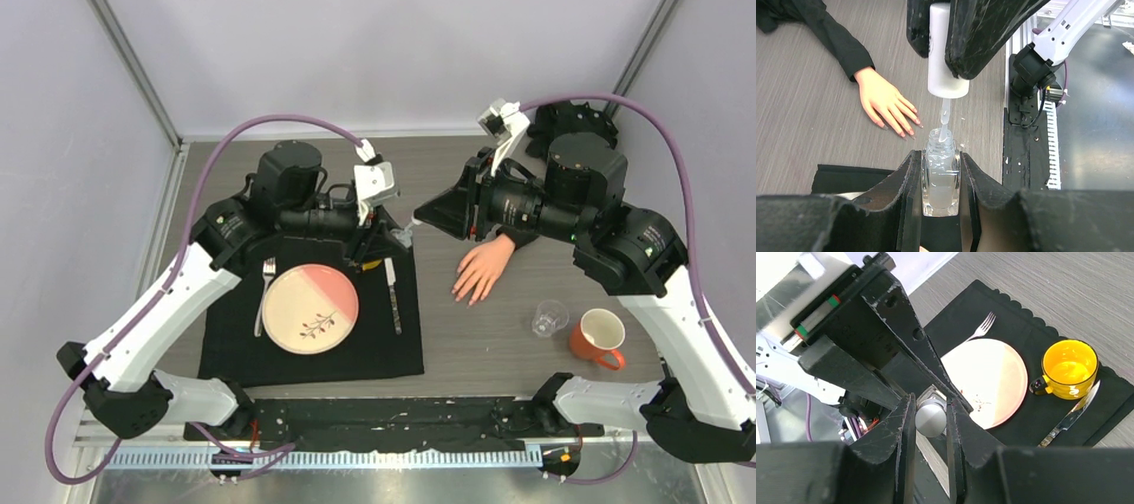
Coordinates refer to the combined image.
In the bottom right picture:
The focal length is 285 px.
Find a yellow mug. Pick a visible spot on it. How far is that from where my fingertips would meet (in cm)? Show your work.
Where the fingertips would meet: pixel (932, 403), depth ≈ 14.9 cm
Yellow mug: pixel (1067, 365), depth ≈ 54.6 cm
Ahead = object depth - fingertip depth = 54.6 - 14.9 = 39.7 cm
Right of the fingertips ≈ 25.3 cm
Down from the fingertips ≈ -2.4 cm
Total distance = √(ahead² + right² + down²) = √(39.7² + 25.3² + (-2.4)²) = 47.1 cm
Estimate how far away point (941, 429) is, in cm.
13.5
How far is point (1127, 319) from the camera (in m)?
0.56
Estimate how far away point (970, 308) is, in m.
0.72
